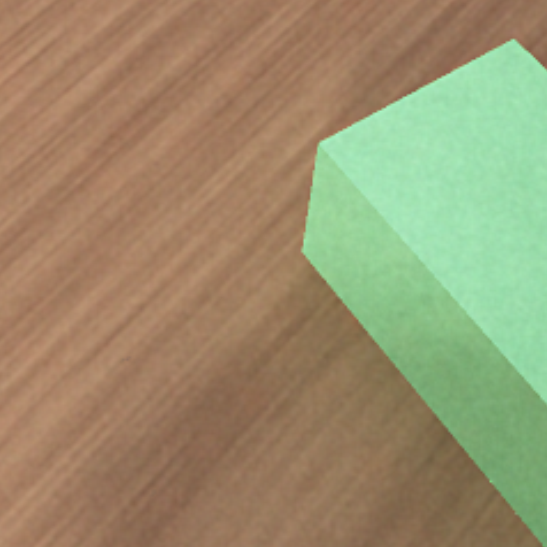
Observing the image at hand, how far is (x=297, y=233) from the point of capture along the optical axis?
21.0cm

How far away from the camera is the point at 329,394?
0.624ft

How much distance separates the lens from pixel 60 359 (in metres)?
0.191

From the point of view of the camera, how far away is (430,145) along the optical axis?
0.180 metres
